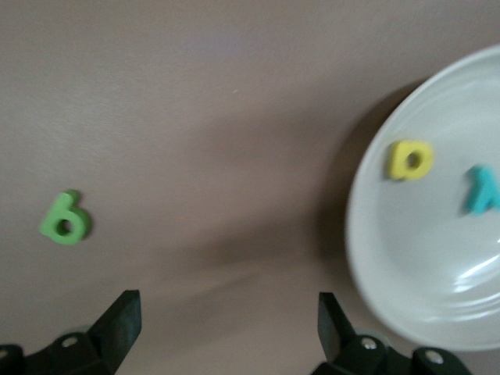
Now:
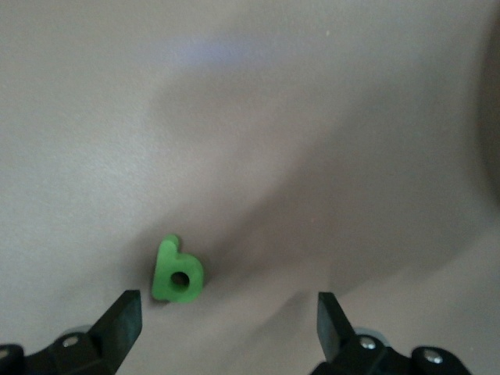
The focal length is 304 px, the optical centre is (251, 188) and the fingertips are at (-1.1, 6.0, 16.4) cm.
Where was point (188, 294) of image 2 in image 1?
[68, 238]
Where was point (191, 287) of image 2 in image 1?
[73, 234]
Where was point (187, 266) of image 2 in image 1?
[75, 218]
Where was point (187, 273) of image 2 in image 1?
[73, 223]
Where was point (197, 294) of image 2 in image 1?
[74, 241]
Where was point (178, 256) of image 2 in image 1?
[71, 208]
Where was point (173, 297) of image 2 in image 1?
[54, 236]
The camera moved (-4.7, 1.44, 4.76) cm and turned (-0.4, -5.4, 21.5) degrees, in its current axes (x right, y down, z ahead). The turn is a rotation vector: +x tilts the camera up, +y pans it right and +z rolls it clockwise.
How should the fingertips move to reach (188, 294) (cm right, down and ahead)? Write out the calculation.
Same point in image 1: (68, 238)
Lens distortion: small
Corrected for the turn = (68, 238) rotated by (0.4, 5.4, -21.5) degrees = (133, 289)
Parallax in x = 133 - 188 = -55 px
Pixels from centre = 133 - 251 = -118 px
Depth = (focal length · move right - pixels from centre · move ahead) / parallax = (304 · (-4.7) - (-118) · 4.76) / (-55) = (-1428.8 - (-561.68)) / (-55) = -867.12 / (-55) = 15.8 cm
Right of the camera = (x - centre x) · depth / focal length = (188 - 251) · 15.8 / 304 = -3.3 cm
Down from the camera = (y - centre y) · depth / focal length = (294 - 188) · 15.8 / 304 = 5.5 cm
From the fingertips = (right, down, depth) - fingertips = (-3.3, 5.5, 15.8) - (-1.1, 6.0, 16.4) = (-2.2, -0.5, -0.6) cm
Between the fingers? maybe
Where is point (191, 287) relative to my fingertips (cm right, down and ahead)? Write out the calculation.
Same point in image 1: (73, 234)
Lens distortion: small
Corrected for the turn = (73, 234) rotated by (0.4, 5.4, -21.5) degrees = (136, 284)
Parallax in x = 136 - 191 = -55 px
Pixels from centre = 136 - 251 = -115 px
Depth = (focal length · move right - pixels from centre · move ahead) / parallax = (304 · (-4.7) - (-115) · 4.76) / (-55) = (-1428.8 - (-547.4)) / (-55) = -881.4 / (-55) = 16.0 cm
Right of the camera = (x - centre x) · depth / focal length = (191 - 251) · 16.0 / 304 = -3.2 cm
Down from the camera = (y - centre y) · depth / focal length = (287 - 188) · 16.0 / 304 = 5.2 cm
From the fingertips = (right, down, depth) - fingertips = (-3.2, 5.2, 16.0) - (-1.1, 6.0, 16.4) = (-2.1, -0.8, -0.4) cm
Between the fingers? maybe
